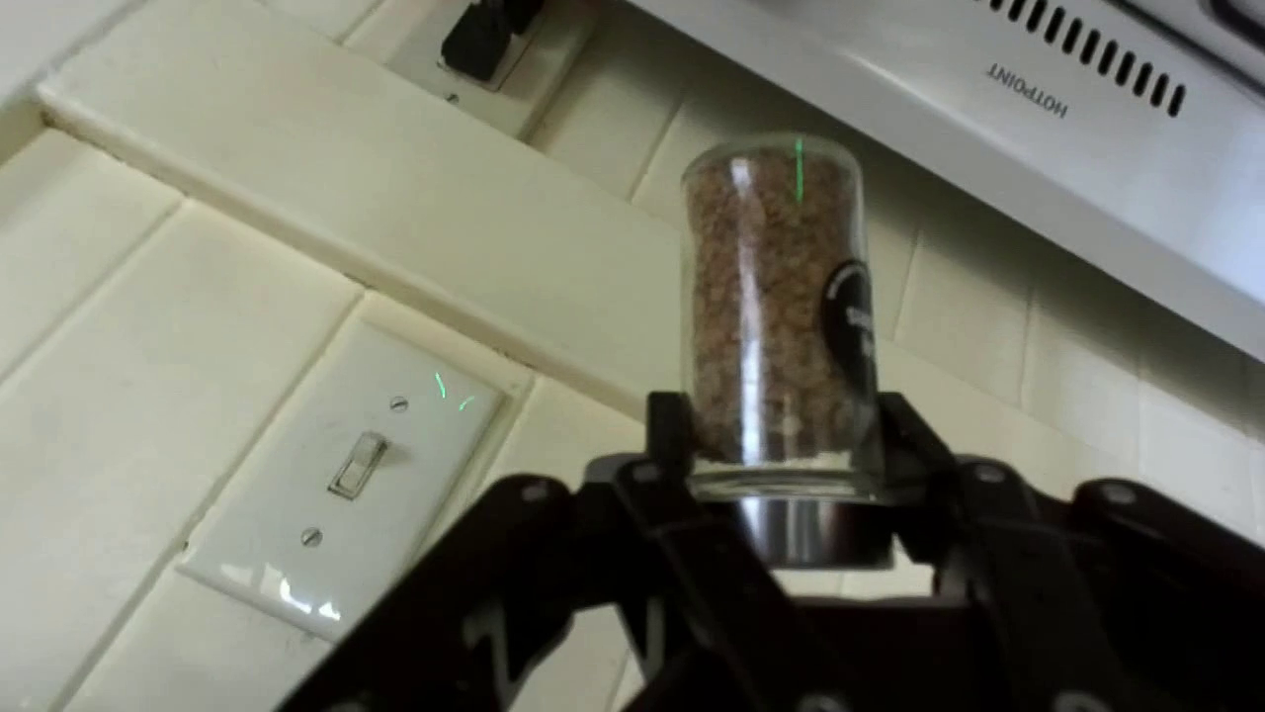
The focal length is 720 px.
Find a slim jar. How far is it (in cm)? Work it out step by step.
Location: (775, 310)
Opposite edges: (683, 325), (869, 314)
Apparent size = √((869 − 683)² + (325 − 314)²) = 186 px
Real size ≈ 4.0 cm
Distance from the camera = focal length × real size ÷ apparent size = 720 × 4.0 ÷ 186 = 15.5 cm
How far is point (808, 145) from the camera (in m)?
0.162
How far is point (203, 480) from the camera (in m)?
0.270
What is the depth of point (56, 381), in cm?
27.0
